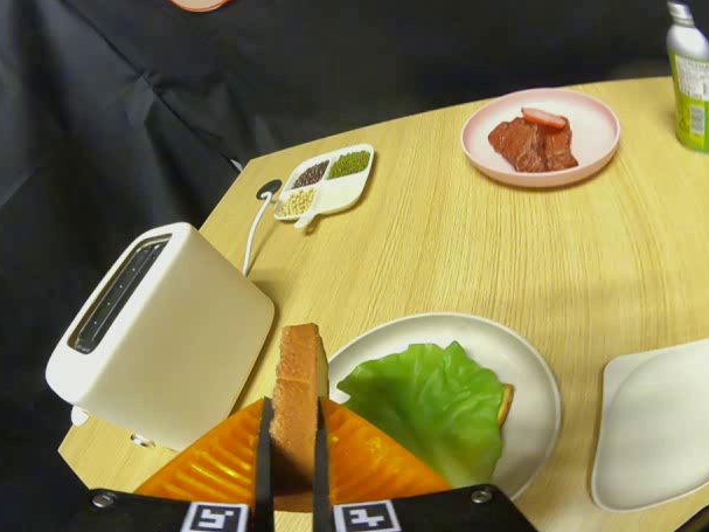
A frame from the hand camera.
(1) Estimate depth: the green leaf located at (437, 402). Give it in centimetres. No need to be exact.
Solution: 24 centimetres
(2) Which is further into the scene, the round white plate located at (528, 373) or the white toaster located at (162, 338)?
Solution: the white toaster
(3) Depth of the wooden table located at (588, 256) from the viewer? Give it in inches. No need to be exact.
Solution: 12 inches
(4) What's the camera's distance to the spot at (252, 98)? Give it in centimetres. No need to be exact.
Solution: 89 centimetres
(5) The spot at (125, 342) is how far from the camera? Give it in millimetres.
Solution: 244 millimetres
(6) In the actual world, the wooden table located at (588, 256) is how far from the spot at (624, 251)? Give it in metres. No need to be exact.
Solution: 0.04 metres
